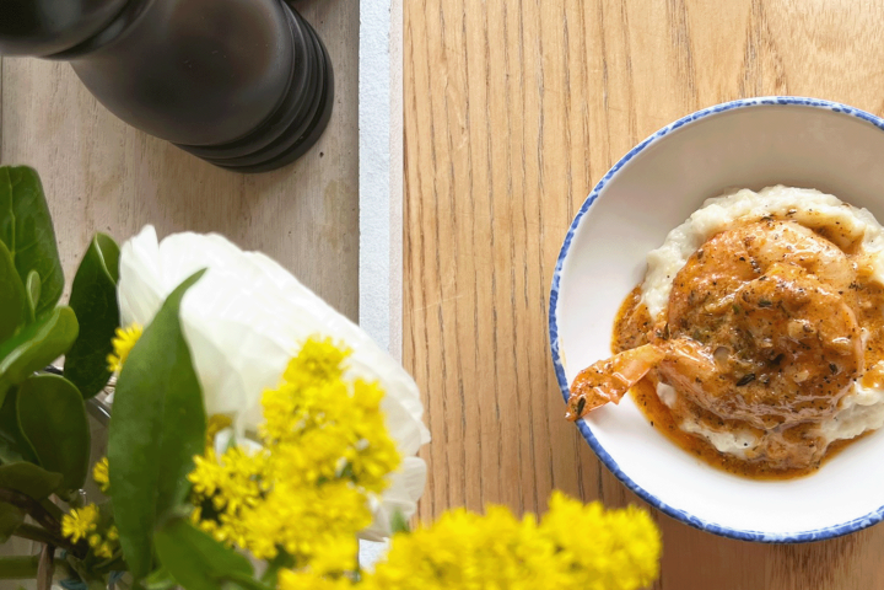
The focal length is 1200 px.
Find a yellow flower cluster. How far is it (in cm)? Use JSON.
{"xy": [302, 467], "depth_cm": 26.1}
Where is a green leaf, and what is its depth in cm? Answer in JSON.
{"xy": [155, 432], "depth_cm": 29.0}
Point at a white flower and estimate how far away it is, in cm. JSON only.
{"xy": [263, 339], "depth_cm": 28.6}
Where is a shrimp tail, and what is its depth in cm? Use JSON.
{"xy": [610, 379], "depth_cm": 41.8}
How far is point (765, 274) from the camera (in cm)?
41.0
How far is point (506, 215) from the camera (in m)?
0.455
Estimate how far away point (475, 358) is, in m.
0.451
